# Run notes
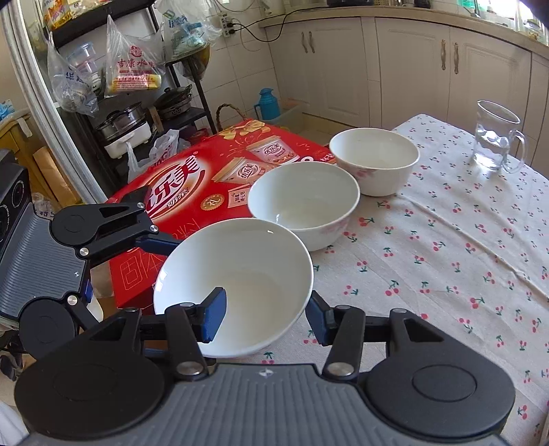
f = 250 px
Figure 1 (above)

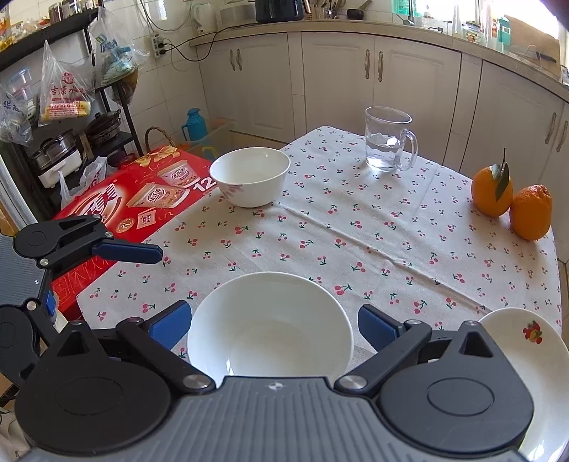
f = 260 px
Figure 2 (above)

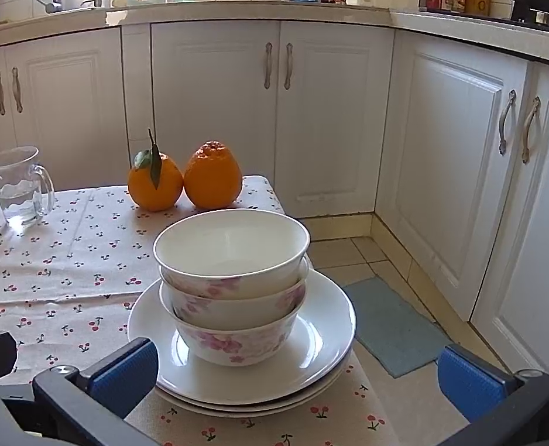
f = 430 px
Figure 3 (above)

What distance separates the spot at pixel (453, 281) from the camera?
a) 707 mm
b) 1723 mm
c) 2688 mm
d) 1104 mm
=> d
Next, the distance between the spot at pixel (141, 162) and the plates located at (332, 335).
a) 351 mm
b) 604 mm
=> a
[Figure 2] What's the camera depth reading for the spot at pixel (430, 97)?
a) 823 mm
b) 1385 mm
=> a
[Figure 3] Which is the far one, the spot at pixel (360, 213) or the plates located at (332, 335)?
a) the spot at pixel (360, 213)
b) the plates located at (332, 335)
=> a
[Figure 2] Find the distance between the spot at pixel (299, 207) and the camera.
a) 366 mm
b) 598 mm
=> a
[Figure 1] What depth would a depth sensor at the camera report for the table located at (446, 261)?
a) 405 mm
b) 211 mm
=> b
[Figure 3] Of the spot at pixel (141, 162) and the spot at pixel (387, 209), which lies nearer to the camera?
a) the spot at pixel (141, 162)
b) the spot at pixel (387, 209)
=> a
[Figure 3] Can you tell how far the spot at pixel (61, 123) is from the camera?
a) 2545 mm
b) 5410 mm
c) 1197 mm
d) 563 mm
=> c
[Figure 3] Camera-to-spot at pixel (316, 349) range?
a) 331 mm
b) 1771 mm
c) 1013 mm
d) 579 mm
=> a
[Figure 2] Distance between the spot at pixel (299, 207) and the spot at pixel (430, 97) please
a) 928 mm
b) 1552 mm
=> a
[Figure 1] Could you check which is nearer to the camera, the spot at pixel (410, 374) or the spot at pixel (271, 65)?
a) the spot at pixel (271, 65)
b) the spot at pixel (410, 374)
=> b
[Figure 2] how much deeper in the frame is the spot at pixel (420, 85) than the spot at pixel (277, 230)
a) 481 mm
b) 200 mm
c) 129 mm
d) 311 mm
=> a
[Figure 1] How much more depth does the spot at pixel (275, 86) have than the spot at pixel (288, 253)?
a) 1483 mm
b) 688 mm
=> a
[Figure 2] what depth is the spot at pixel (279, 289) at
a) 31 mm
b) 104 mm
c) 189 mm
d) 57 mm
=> c
